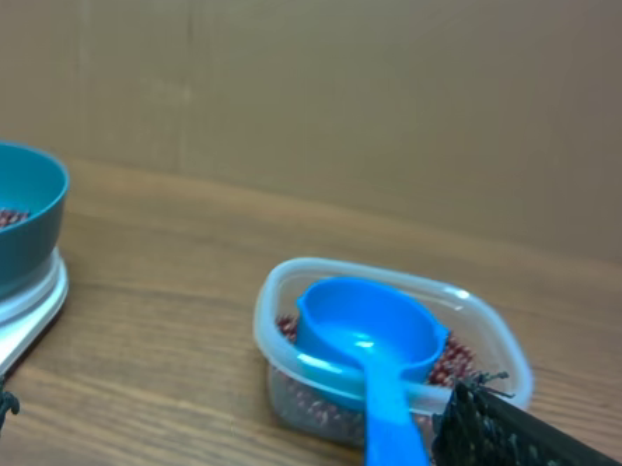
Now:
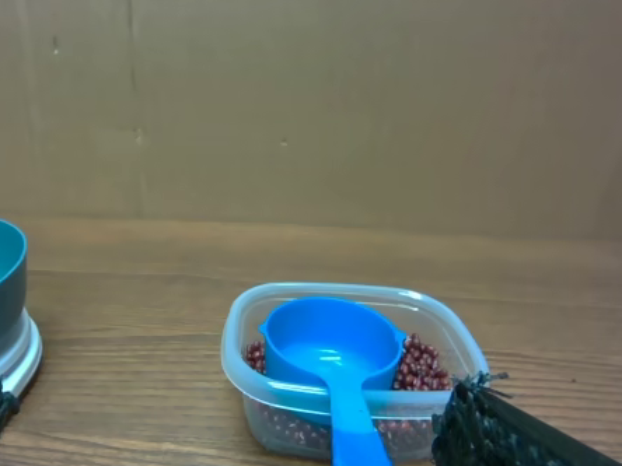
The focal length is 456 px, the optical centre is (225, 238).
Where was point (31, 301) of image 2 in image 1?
[62, 241]
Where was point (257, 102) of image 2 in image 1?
[313, 72]
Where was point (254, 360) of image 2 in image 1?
[284, 332]
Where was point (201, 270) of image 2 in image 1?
[231, 236]
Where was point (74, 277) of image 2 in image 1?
[104, 224]
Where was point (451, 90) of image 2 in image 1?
[521, 87]
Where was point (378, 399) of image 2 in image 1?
[412, 391]
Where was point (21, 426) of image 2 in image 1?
[41, 363]
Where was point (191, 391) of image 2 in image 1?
[212, 354]
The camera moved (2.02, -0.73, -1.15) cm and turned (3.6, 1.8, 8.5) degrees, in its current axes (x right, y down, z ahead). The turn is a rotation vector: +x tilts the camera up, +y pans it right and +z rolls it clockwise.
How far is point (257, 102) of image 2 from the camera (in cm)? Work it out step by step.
Same point in image 1: (313, 72)
Lens distortion: small
Without the rotation = (313, 72) rotated by (-3.6, -1.8, -8.5) degrees = (274, 95)
Disparity in x = 274 − 257 = 17 px
Pixels from centre = 274 − 225 = 49 px
Depth = (focal length × move right − pixels from centre × move ahead) ÷ disparity = (456 × 2.02 − 49 × (-1.15)) ÷ 17 = (921.12 − (-56.35)) ÷ 17 = 977.47 ÷ 17 = 57.5 cm
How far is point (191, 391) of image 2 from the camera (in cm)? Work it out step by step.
Same point in image 1: (212, 354)
Lens distortion: small
Without the rotation = (212, 354) rotated by (-3.6, -1.8, -8.5) degrees = (217, 387)
Disparity in x = 217 − 191 = 26 px
Pixels from centre = 217 − 225 = -8 px
Depth = (focal length × move right − pixels from centre × move ahead) ÷ disparity = (456 × 2.02 − (-8) × (-1.15)) ÷ 26 = (921.12 − 9.2) ÷ 26 = 911.92 ÷ 26 = 35.1 cm
